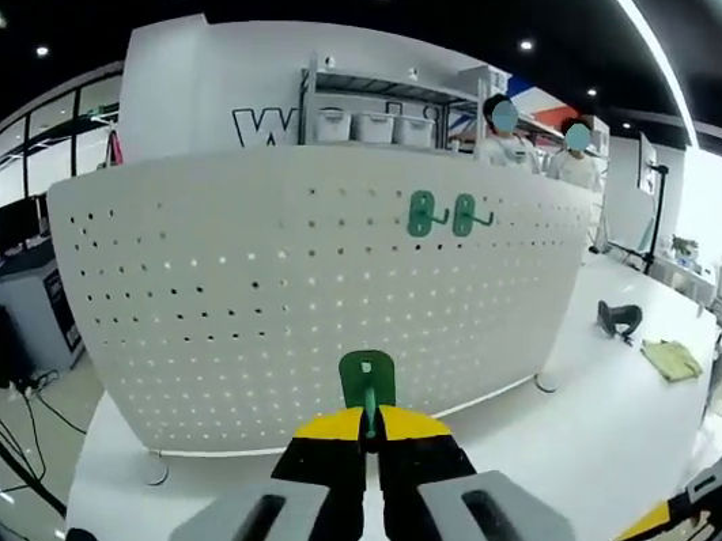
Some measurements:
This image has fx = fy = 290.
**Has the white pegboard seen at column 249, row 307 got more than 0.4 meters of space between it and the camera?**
No.

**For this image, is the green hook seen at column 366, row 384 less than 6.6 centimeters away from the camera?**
No.

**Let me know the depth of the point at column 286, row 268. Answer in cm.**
24.3 centimeters, roughly.

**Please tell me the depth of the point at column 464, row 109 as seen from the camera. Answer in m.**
The depth is 2.597 meters.

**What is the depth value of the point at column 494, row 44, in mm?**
Approximately 2314 millimeters.

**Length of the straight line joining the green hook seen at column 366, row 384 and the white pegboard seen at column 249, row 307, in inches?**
I get 6.3 inches.

